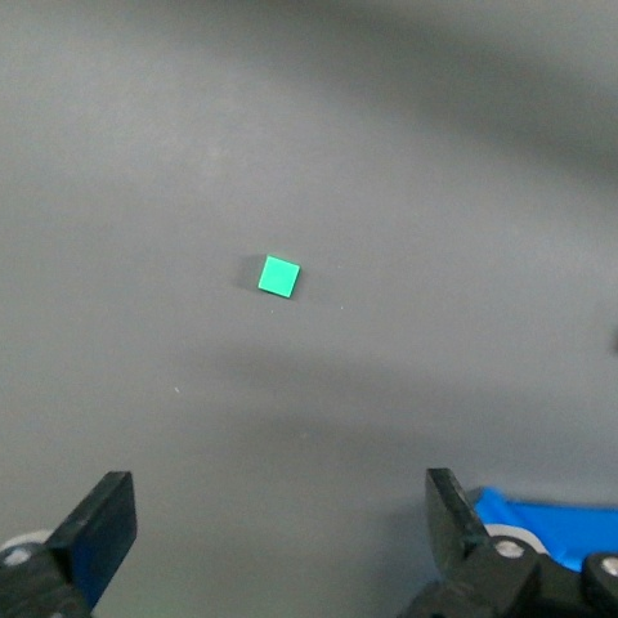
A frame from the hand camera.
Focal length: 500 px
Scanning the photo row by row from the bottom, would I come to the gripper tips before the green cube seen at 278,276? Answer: Yes.
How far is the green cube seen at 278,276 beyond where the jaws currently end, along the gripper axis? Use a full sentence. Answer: Ignoring sideways offset, the green cube seen at 278,276 is ahead of the fingertips along the gripper's axis by 374mm.
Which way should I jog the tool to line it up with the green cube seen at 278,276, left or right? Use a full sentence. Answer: Relative to my fingers, the green cube seen at 278,276 is on my left.
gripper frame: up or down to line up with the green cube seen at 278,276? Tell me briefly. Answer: Move the gripper up.
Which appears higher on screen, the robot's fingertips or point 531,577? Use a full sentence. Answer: In the image, the robot's fingertips appear higher than point 531,577.
